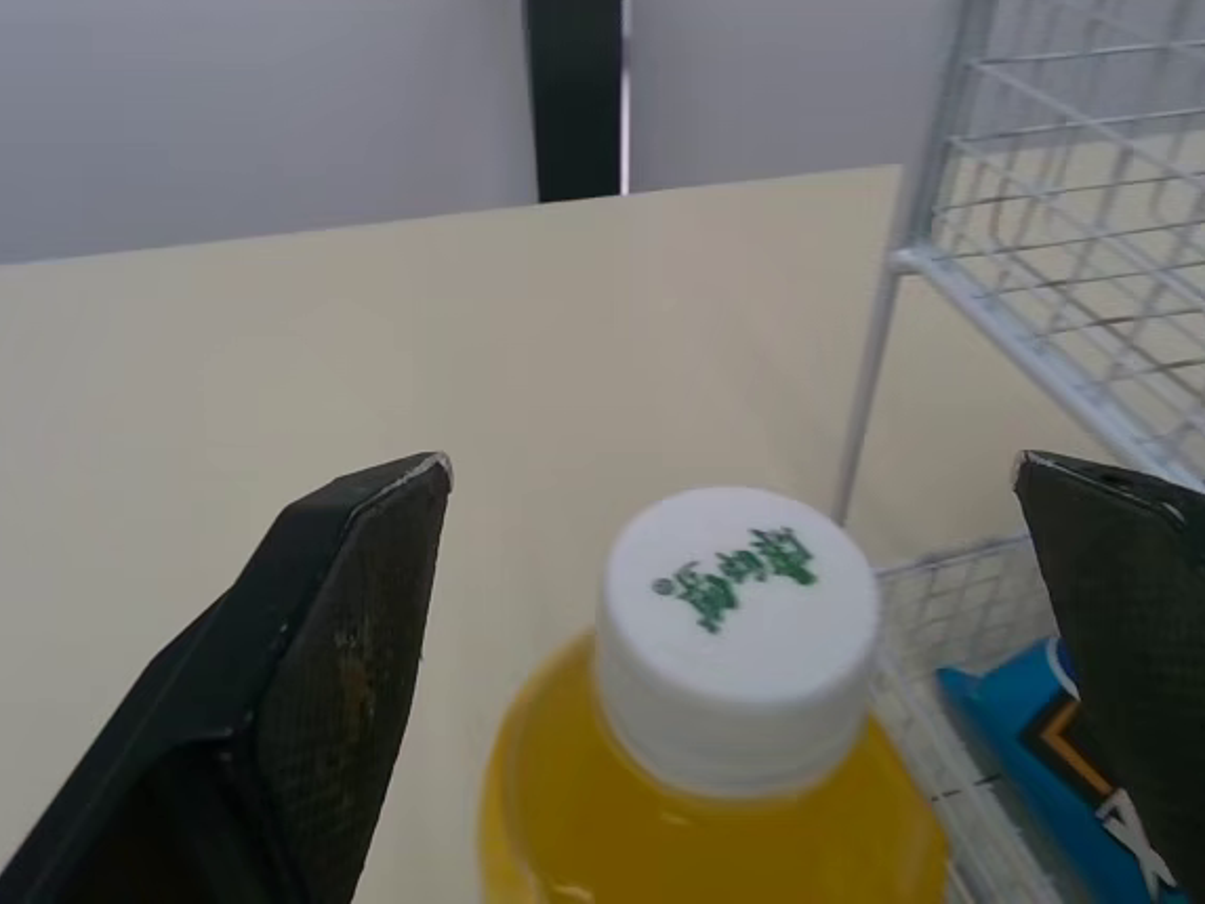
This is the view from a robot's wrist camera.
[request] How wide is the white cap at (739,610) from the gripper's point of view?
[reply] The true width of the white cap at (739,610) is 27 millimeters.
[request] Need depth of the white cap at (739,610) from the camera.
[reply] From the lens, the white cap at (739,610) is about 82 millimeters away.
